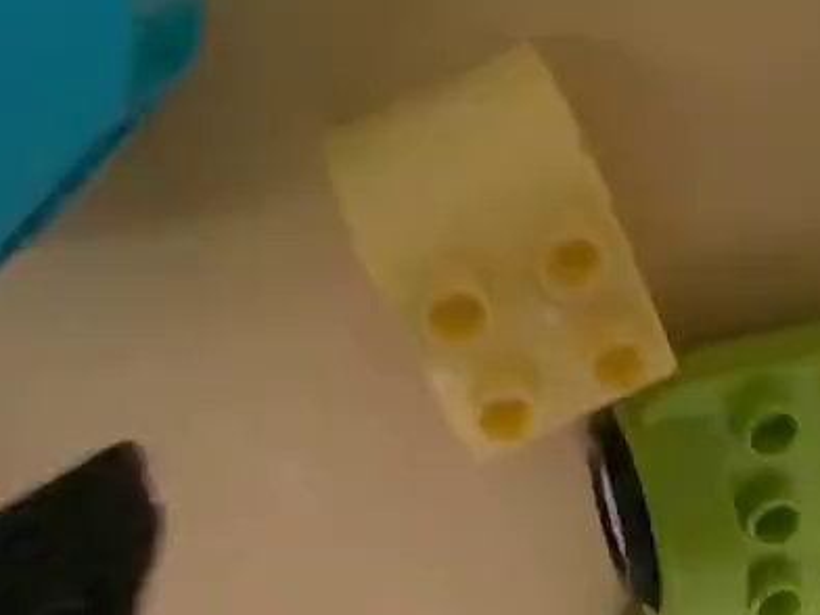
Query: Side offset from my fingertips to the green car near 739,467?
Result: Looks like 0.033m right.
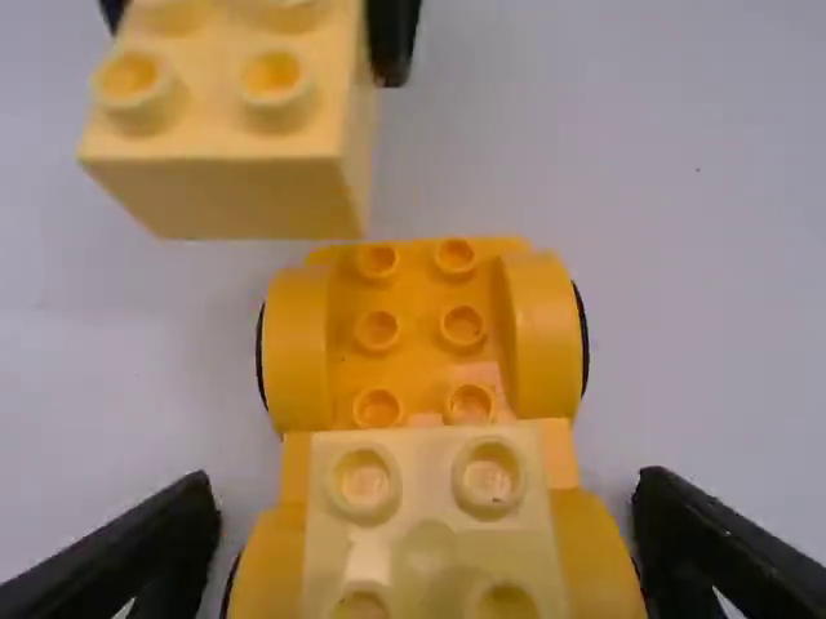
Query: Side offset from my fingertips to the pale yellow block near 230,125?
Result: Looks like 0.024m left.
